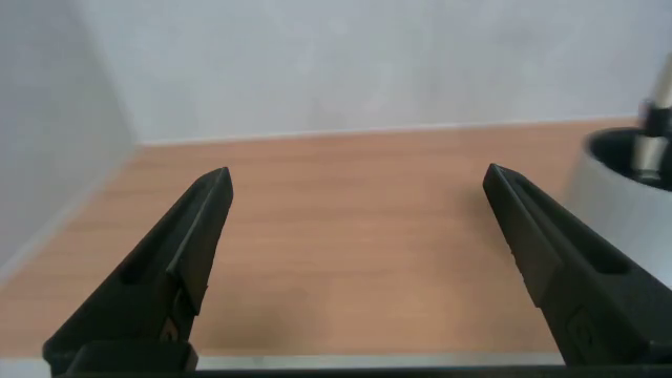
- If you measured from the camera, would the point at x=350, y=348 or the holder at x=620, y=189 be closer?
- the holder at x=620, y=189
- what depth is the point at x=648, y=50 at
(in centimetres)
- 74.9 cm
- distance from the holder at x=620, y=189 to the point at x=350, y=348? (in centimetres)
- 33.2 cm
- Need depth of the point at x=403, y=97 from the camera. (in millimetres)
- 814 mm
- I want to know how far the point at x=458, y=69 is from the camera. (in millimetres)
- 774 mm
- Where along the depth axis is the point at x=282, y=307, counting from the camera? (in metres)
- 0.459 m
